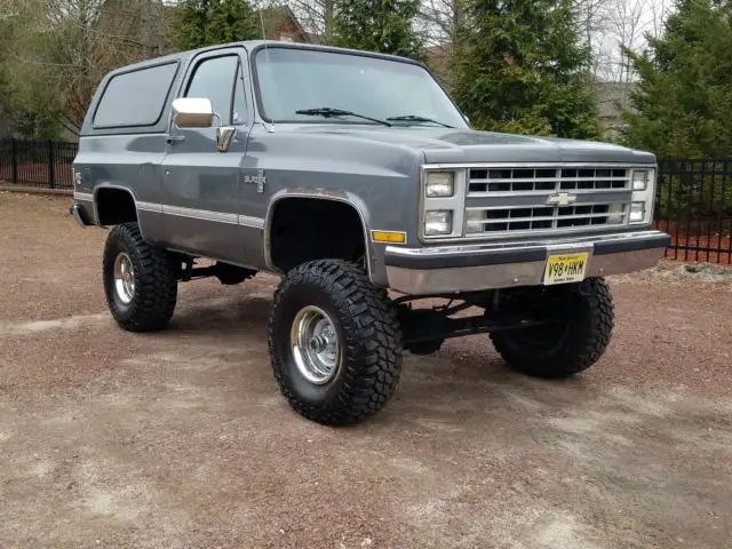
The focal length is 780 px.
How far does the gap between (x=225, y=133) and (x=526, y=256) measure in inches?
83.5

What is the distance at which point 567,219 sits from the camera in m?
4.23

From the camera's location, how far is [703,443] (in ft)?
13.9

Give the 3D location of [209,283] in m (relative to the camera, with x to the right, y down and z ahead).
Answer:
(-1.78, 0.10, 8.84)

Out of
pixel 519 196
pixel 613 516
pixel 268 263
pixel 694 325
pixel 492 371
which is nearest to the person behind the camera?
pixel 613 516

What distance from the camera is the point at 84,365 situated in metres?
5.43

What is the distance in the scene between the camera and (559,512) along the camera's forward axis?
3340 millimetres

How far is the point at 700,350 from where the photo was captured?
245 inches

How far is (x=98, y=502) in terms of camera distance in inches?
132

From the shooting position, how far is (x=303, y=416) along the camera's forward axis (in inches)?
172

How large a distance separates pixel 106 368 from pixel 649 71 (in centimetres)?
1049

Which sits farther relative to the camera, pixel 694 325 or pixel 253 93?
pixel 694 325

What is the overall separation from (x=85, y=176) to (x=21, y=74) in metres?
14.7

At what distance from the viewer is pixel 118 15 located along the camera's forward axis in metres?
19.3

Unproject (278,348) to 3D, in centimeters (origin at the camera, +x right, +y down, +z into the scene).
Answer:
(-51, 43, 450)

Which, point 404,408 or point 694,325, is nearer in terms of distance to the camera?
point 404,408

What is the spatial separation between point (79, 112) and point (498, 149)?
20421mm

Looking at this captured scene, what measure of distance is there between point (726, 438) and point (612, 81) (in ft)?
114

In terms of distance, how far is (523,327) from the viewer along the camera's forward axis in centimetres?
500

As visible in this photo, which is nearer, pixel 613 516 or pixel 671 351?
pixel 613 516

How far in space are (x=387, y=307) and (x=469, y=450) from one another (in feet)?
2.79

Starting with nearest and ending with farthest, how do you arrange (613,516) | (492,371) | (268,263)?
(613,516), (268,263), (492,371)

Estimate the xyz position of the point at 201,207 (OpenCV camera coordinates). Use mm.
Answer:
(-1087, -443, 5145)
